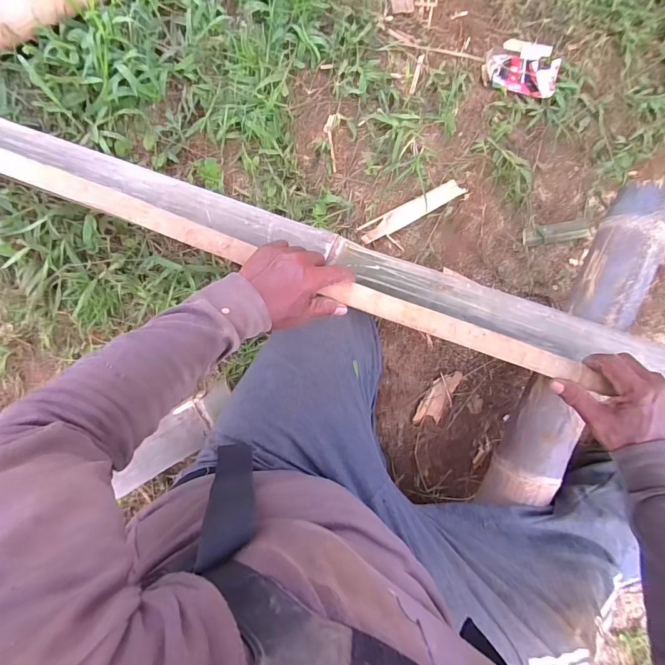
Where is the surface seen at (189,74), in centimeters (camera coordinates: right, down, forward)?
(-25.8, -46.6, 67.0)

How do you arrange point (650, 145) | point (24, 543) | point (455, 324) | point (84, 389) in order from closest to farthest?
1. point (24, 543)
2. point (84, 389)
3. point (455, 324)
4. point (650, 145)

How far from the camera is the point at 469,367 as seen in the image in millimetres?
705

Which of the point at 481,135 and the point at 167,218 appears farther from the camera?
the point at 481,135

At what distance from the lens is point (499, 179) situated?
0.709m

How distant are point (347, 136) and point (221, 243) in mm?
399

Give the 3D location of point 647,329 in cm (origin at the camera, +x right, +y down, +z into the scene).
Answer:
(65.5, -0.7, 77.2)

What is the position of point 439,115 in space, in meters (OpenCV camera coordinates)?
(0.204, -0.414, 0.706)

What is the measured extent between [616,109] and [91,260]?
106.0 cm

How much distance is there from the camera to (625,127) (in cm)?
74.9

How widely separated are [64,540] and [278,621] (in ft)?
0.357

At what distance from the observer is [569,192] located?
73.6cm

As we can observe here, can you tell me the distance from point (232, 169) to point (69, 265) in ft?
1.095

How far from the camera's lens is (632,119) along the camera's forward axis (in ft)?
2.469

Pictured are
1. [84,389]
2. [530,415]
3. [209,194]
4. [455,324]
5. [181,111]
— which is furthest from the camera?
[181,111]

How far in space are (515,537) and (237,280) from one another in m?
0.543

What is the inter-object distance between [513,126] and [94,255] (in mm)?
820

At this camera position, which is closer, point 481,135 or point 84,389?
point 84,389

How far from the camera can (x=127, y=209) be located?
0.453 meters

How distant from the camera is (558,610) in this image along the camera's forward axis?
48.4 cm

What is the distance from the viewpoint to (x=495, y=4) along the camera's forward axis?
74.0 centimetres

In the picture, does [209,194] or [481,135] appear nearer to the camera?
[209,194]

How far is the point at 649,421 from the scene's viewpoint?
0.397 meters
